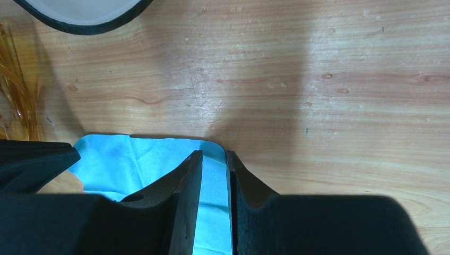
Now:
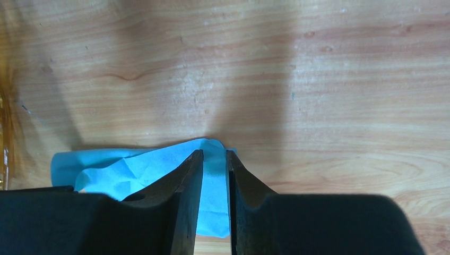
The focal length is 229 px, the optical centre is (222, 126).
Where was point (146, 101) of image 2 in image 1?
[164, 124]
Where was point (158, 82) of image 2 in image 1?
[177, 107]
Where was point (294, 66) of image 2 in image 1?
[310, 104]
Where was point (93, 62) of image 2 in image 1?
[116, 85]
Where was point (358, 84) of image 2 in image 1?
[372, 125]
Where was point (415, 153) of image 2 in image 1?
[425, 192]
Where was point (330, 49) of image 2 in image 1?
[347, 91]
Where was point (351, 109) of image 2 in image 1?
[363, 147]
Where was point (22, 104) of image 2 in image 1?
[47, 117]
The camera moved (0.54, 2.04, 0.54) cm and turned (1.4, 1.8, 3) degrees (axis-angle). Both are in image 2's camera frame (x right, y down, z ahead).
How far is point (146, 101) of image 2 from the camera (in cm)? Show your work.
In image 1: (164, 124)
Lens distortion: small
Without the rotation = (164, 124) rotated by (-1.4, -1.8, -3) degrees = (156, 133)
Disparity in y = 133 − 101 = 32 px
Pixels from centre = 133 − 126 = 7 px
Depth = (focal length × move down − pixels from centre × move ahead) ÷ disparity = (229 × 2.04 − 7 × 0.54) ÷ 32 = (467.16 − 3.78) ÷ 32 = 463.38 ÷ 32 = 14.5 cm
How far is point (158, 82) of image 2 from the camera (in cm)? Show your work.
In image 1: (177, 107)
Lens distortion: small
Without the rotation = (177, 107) rotated by (-1.4, -1.8, -3) degrees = (169, 115)
Disparity in y = 115 − 82 = 33 px
Pixels from centre = 115 − 126 = -11 px
Depth = (focal length × move down − pixels from centre × move ahead) ÷ disparity = (229 × 2.04 − (-11) × 0.54) ÷ 33 = (467.16 − (-5.94)) ÷ 33 = 473.1 ÷ 33 = 14.3 cm
